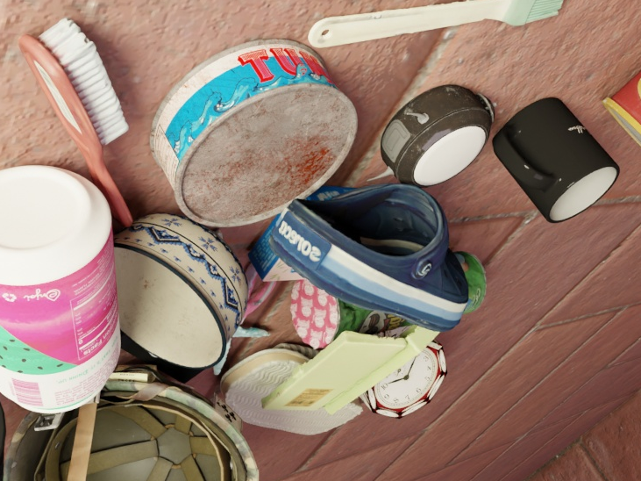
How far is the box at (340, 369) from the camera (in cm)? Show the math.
Opposite edges: (262, 405), (438, 333)
Physical size across the view ≈ 18.7 cm
Size in the image = √((438 - 262)² + (405 - 333)²) = 190 px
Focal length ≈ 800 px
Depth = focal length · physical size / size in the image = 800 · 18.7 / 190 = 78.7 cm
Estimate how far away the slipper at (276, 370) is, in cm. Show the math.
Opposite edges: (223, 401), (359, 401)
Physical size across the view ≈ 15.8 cm
Size in the image = 359 - 223 = 136 px
Depth = focal length · physical size / size in the image = 800 · 15.8 / 136 = 92.9 cm
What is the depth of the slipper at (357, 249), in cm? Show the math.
Opposite edges: (270, 234), (469, 298)
Physical size across the view ≈ 16.1 cm
Size in the image = √((469 - 270)² + (298 - 234)²) = 209 px
Depth = focal length · physical size / size in the image = 800 · 16.1 / 209 = 61.6 cm
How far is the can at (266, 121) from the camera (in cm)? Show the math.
Opposite edges: (177, 204), (351, 100)
Physical size across the view ≈ 13.4 cm
Size in the image = √((351 - 177)² + (204 - 100)²) = 203 px
Depth = focal length · physical size / size in the image = 800 · 13.4 / 203 = 52.8 cm
